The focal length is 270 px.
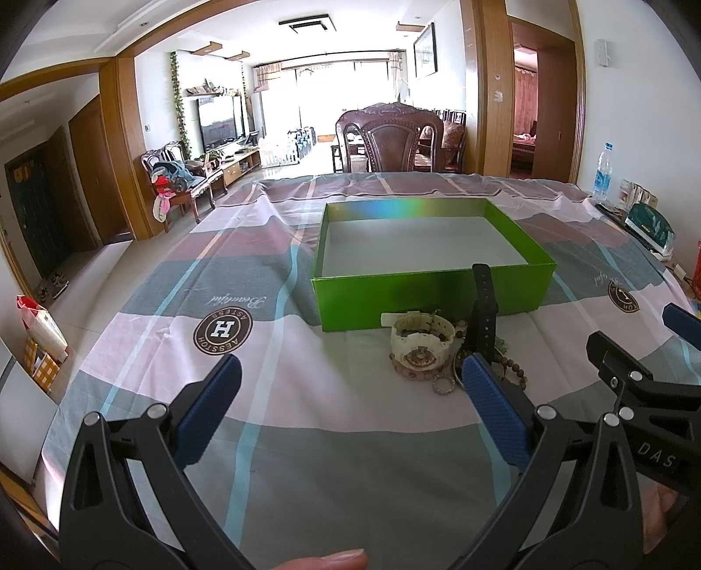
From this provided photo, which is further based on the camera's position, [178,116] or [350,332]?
[178,116]

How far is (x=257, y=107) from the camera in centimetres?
462.2

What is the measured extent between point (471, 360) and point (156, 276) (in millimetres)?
526

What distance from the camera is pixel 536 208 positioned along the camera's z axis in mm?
545

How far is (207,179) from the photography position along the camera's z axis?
2.86 meters

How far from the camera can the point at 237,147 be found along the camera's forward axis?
417.4 centimetres

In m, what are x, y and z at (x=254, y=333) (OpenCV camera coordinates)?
(-0.113, 0.065, 0.296)

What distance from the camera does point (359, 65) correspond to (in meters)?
4.28

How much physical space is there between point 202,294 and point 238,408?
0.21 metres

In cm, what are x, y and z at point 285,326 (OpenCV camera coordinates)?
(-7.6, 5.5, 30.0)

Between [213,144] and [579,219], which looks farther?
[213,144]

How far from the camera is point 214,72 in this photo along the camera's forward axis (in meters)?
3.15

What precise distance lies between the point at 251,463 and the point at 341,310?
0.17 m

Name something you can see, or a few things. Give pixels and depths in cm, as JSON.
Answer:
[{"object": "soft checked cloth tablecloth", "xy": [333, 474], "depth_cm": 16.8}, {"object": "counter", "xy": [307, 421], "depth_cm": 20.7}]

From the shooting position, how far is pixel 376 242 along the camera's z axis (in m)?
0.44

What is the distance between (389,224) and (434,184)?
0.36 m

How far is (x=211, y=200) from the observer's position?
9.790 feet

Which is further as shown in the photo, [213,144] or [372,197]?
[213,144]
